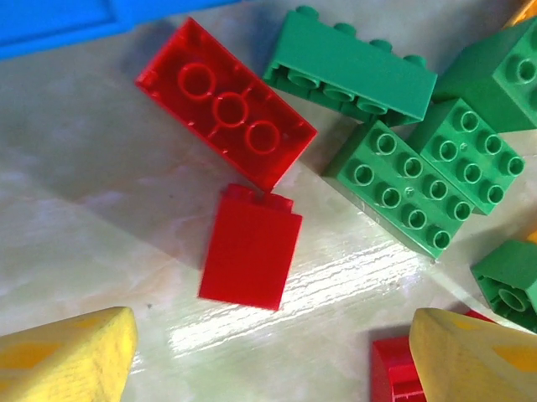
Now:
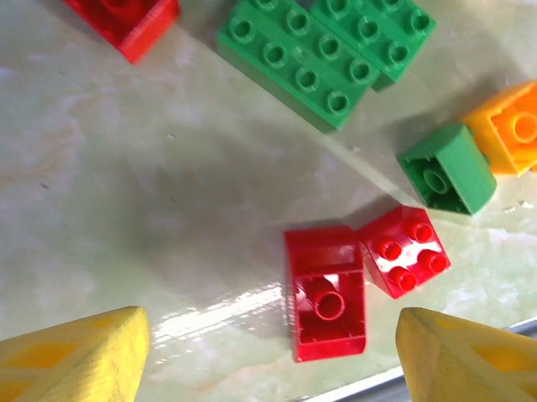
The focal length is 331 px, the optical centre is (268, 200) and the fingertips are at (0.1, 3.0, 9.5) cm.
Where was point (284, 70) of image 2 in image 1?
[396, 210]
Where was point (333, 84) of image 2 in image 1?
[435, 219]
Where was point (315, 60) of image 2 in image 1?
[423, 199]
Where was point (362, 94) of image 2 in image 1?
[459, 227]
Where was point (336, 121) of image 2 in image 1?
[436, 253]
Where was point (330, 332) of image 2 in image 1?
out of view
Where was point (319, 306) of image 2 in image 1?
out of view
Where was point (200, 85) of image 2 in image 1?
[303, 207]
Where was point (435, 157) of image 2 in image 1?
[523, 290]
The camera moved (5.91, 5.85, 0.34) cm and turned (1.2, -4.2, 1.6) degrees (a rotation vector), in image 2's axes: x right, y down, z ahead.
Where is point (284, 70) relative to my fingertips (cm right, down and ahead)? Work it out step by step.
Same point in image 1: (396, 210)
Lens distortion: small
Corrected for the turn = (396, 210) rotated by (-1.2, 4.2, -1.6) degrees = (425, 213)
Shift in y = 213 - 70 = 143 px
Pixels from centre = 213 - 200 = 13 px
Depth = (focal length × move down - pixels from centre × move ahead) / shift = (331 × 5.85 - 13 × 0.34) / 143 = (1936.35 - 4.42) / 143 = 1931.93 / 143 = 13.5 cm
Right of the camera = (x - centre x) × depth / focal length = (284 - 268) × 13.5 / 331 = 0.7 cm
Down from the camera = (y - centre y) × depth / focal length = (70 - 200) × 13.5 / 331 = -5.3 cm
From the fingertips = (right, down, depth) - fingertips = (0.7, -5.3, 13.5) - (0.1, 3.0, 9.5) = (0.6, -8.3, 4.0) cm
Between the fingers? no
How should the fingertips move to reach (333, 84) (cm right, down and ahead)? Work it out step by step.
Same point in image 1: (435, 219)
Lens distortion: small
Corrected for the turn = (435, 219) rotated by (-1.2, 4.2, -1.6) degrees = (468, 222)
Shift in y = 222 - 84 = 138 px
Pixels from centre = 222 - 200 = 22 px
Depth = (focal length × move down - pixels from centre × move ahead) / shift = (331 × 5.85 - 22 × 0.34) / 138 = (1936.35 - 7.48) / 138 = 1928.87 / 138 = 14.0 cm
Right of the camera = (x - centre x) × depth / focal length = (333 - 268) × 14.0 / 331 = 2.7 cm
Down from the camera = (y - centre y) × depth / focal length = (84 - 200) × 14.0 / 331 = -4.9 cm
From the fingertips = (right, down, depth) - fingertips = (2.7, -4.9, 14.0) - (0.1, 3.0, 9.5) = (2.6, -7.9, 4.5) cm
Between the fingers? no
